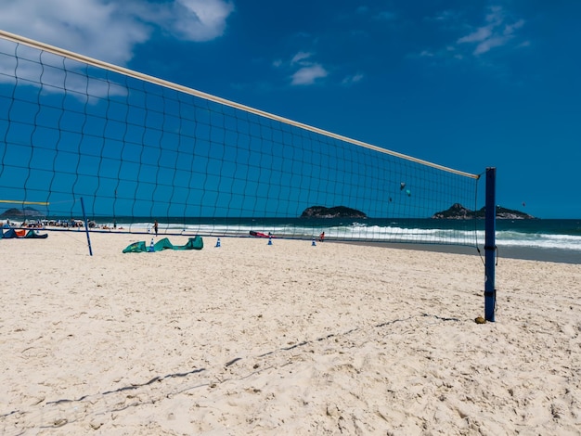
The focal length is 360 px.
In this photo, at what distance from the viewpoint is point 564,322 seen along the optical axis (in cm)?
375

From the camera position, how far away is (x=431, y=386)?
2322 mm

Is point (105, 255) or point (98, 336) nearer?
point (98, 336)

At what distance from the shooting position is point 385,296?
4863mm

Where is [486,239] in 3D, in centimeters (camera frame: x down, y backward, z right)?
(22, -368, 202)

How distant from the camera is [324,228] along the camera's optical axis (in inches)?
1187

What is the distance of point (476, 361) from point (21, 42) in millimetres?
3998

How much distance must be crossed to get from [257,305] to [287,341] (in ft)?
3.85

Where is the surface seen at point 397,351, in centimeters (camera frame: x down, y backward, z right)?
(106, -285, 86)

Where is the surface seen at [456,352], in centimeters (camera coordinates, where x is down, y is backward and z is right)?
(107, -285, 132)

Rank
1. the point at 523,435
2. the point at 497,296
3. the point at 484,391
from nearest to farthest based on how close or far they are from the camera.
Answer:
the point at 523,435
the point at 484,391
the point at 497,296

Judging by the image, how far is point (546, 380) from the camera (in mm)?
2422

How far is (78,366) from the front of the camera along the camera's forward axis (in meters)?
2.64

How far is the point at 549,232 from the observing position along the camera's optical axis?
1040 inches

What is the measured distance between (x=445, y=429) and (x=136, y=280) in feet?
16.1

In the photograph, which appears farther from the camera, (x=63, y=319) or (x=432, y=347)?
(x=63, y=319)

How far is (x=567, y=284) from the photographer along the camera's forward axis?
252 inches

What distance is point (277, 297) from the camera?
4.63 metres

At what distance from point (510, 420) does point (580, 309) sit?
10.9 feet

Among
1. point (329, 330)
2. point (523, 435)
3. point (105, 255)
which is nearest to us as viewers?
point (523, 435)

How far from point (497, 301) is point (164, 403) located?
4.40 metres

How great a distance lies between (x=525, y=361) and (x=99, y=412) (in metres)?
2.97

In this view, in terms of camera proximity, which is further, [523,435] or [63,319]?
[63,319]
